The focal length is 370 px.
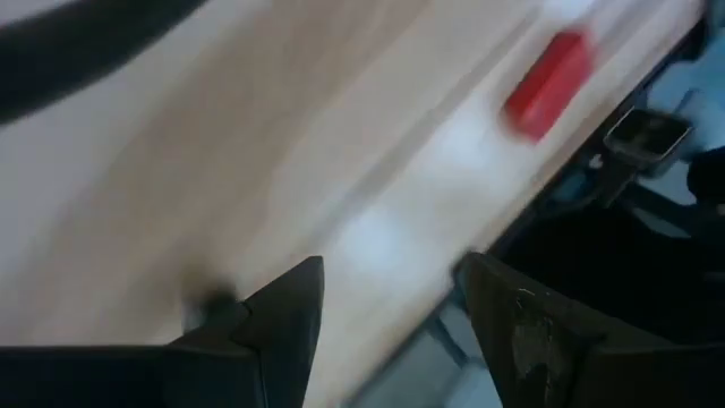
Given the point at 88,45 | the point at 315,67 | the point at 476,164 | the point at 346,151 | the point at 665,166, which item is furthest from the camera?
the point at 665,166

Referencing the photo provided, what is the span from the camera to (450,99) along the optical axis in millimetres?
199

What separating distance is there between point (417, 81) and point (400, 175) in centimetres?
5.0

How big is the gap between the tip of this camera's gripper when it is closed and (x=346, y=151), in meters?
0.08

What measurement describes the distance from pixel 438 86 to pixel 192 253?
0.472 feet

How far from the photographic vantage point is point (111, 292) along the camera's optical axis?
5.71 inches

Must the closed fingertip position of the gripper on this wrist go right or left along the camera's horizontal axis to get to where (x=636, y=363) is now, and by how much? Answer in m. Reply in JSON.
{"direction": "right", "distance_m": 0.026}

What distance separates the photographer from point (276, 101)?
0.15 metres

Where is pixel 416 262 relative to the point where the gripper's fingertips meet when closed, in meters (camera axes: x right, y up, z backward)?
(0.025, -0.018, -0.138)

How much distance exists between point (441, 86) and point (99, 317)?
18.8 centimetres

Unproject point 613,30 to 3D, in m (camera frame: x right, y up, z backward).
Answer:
(0.175, 0.125, -0.255)

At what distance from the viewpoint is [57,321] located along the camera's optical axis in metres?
0.14

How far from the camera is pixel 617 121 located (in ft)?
0.95

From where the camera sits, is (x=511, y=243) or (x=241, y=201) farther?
(x=511, y=243)

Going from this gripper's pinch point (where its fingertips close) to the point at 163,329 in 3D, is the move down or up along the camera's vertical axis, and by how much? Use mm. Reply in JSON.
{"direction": "down", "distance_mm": 36}

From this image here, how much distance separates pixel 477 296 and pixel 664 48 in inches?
13.60

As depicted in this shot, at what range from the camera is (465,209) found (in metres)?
0.25

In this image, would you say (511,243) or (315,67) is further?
(511,243)

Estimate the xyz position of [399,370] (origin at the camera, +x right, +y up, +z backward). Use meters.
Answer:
(0.028, -0.131, -0.295)

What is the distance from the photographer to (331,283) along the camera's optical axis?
0.21m

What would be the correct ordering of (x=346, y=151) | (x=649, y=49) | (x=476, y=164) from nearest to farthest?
1. (x=346, y=151)
2. (x=476, y=164)
3. (x=649, y=49)

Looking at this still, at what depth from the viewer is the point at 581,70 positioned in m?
0.23

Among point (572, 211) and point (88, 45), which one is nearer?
point (88, 45)

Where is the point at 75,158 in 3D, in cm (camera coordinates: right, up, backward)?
(-9.5, 1.6, -11.9)

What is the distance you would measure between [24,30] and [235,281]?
4.61 inches

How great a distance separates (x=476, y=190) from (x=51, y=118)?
221 mm

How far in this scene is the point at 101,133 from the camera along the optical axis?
4.73 inches
